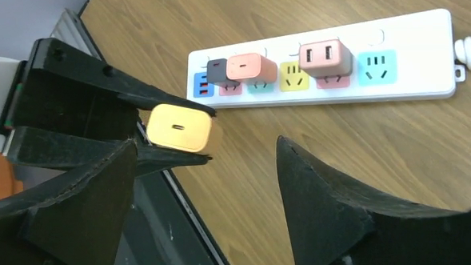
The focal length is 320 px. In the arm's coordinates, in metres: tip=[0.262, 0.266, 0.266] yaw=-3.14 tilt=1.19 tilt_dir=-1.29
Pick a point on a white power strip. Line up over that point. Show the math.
White power strip: at (402, 54)
Spot straight below the gripper: (338, 162)
Gap right in the image ≈ 0.076 m
Gap up in the image ≈ 0.095 m
Image right, in the arm's axes = (cos(yaw), sin(yaw)) = (cos(-3.14), sin(-3.14)) = (-1.000, -0.002)
Image up, in the arm's axes = (-sin(yaw), cos(yaw)) = (0.002, -1.000)
Move = gap right × image right + gap up × image up = 0.076 × (-1.000, -0.002) + 0.095 × (0.002, -1.000) = (-0.076, -0.095) m
Goal = tip + move = (0.262, 0.266) + (-0.076, -0.095) = (0.186, 0.171) m
Length of the move = √((-0.076)² + (-0.095)²) = 0.122 m
Already lined up (within 0.02 m)? 0.122 ≥ 0.02, so no
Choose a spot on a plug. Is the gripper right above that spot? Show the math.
Plug: at (328, 58)
Spot straight below the gripper: (338, 162)
Gap right in the image ≈ 0.019 m (as if seen from straight overhead; perspective puts the point's pixel left of the landing spot)
Gap up in the image ≈ 0.090 m
Image right, in the arm's axes = (cos(yaw), sin(yaw)) = (cos(-3.14), sin(-3.14)) = (-1.000, -0.002)
Image up, in the arm's axes = (-sin(yaw), cos(yaw)) = (0.002, -1.000)
Move = gap right × image right + gap up × image up = 0.019 × (-1.000, -0.002) + 0.090 × (0.002, -1.000) = (-0.019, -0.090) m
Goal = tip + move = (0.262, 0.266) + (-0.019, -0.090) = (0.243, 0.176) m
Length of the move = √((-0.019)² + (-0.090)²) = 0.092 m
Lined up (within 0.02 m)? 0.092 ≥ 0.02, so no
